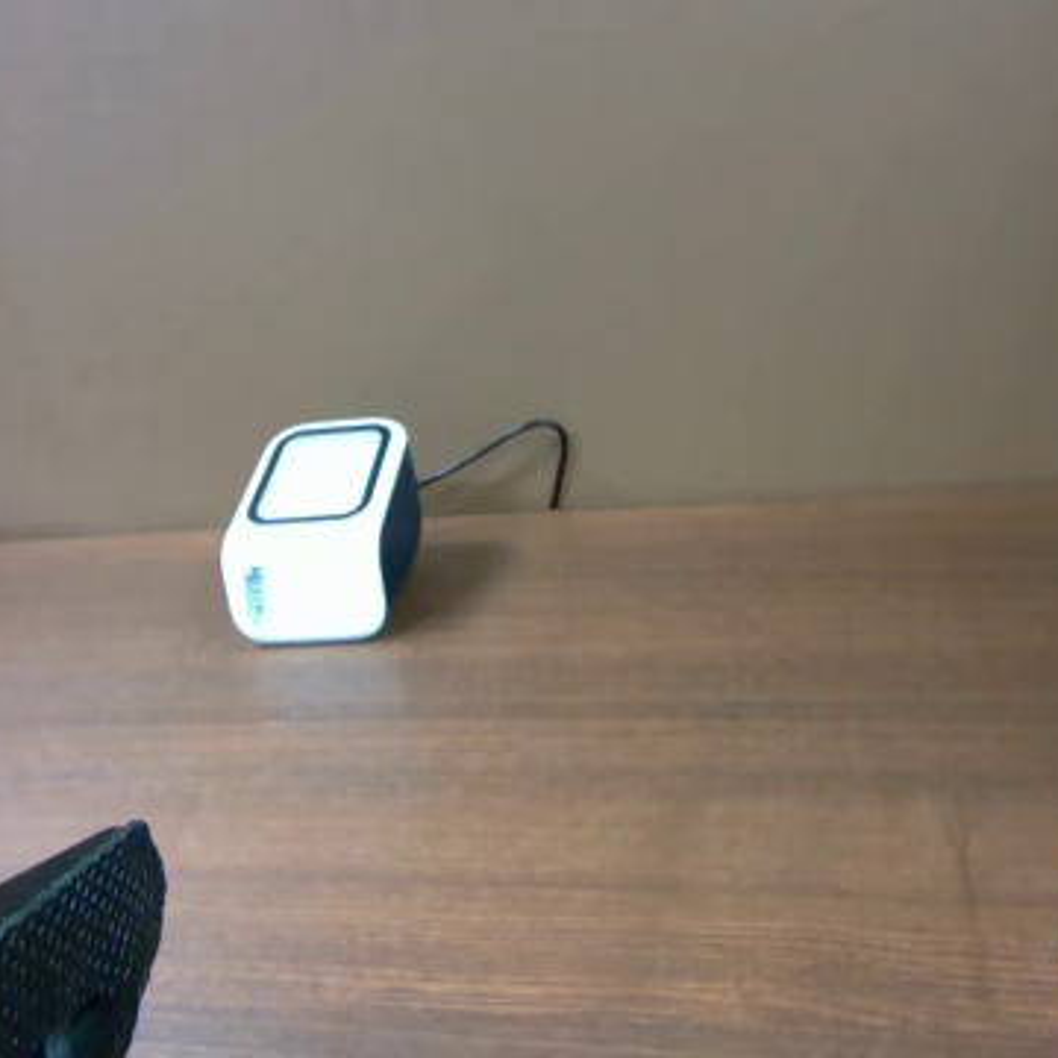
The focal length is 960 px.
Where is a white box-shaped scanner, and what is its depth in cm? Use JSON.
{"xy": [324, 524], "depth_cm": 50.4}
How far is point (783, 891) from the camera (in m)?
0.33
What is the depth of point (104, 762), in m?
0.44
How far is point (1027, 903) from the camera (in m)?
0.31
